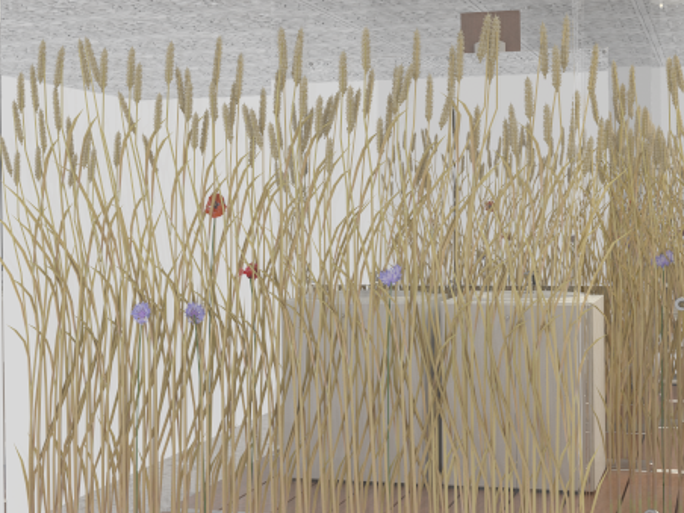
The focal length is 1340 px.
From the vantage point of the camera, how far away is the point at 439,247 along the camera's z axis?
3.77 metres

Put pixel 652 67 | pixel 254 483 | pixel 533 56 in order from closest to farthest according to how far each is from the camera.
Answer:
pixel 533 56 < pixel 254 483 < pixel 652 67

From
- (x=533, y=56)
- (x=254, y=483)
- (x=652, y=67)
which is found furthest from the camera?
(x=652, y=67)

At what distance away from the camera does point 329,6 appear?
3.83 meters

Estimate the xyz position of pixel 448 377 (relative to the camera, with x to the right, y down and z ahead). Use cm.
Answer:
(30, 34, 377)

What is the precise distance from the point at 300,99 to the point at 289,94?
0.03 metres

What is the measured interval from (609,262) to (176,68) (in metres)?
1.81

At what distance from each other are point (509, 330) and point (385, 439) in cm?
48

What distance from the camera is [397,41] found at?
378 cm

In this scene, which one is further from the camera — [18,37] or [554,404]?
[18,37]

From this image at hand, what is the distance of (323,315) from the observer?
3.87 metres

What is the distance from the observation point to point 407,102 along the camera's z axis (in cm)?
378

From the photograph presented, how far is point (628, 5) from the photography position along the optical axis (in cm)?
482

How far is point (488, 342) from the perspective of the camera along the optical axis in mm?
3741

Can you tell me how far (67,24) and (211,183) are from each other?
67 centimetres

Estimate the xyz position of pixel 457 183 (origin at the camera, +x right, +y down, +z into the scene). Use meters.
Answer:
(0.32, -0.20, 3.75)

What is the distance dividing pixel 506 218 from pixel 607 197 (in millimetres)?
1265

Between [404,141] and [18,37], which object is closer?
[404,141]

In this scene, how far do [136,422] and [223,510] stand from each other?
37cm

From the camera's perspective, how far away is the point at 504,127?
371 centimetres

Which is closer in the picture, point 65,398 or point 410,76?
point 410,76

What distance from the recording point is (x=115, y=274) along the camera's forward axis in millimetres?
4041

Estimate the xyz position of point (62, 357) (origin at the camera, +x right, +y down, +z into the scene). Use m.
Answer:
(-0.85, 0.31, 4.10)
